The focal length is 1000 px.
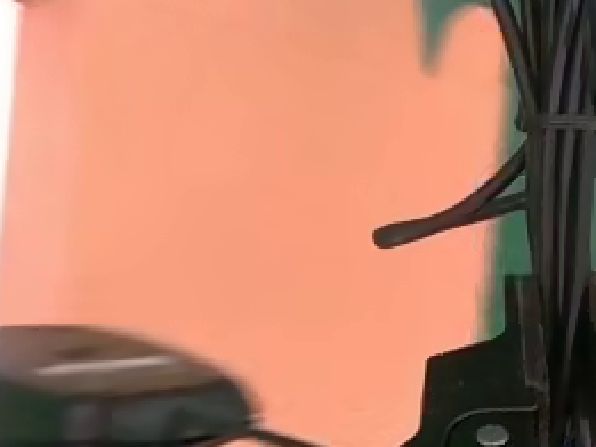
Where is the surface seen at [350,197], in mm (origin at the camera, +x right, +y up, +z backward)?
(27, 12, -487)

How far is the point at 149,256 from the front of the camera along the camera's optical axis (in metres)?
0.430

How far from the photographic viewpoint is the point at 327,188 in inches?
18.89

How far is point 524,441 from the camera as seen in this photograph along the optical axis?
4.35 inches

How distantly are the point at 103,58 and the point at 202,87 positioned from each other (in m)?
0.042

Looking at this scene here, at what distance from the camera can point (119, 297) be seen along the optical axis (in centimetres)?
42.2

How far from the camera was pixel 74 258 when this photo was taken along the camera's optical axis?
1.353ft

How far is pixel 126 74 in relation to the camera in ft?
1.403

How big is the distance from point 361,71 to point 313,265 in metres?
0.097

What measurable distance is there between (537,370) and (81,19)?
1.083 feet

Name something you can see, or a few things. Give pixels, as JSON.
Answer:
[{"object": "mouse", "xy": [94, 404]}]

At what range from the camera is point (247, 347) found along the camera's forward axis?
455mm

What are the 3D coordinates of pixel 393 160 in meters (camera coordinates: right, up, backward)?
(0.049, 0.031, -0.502)

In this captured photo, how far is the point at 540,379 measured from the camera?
124 mm

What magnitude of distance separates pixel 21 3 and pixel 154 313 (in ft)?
0.472
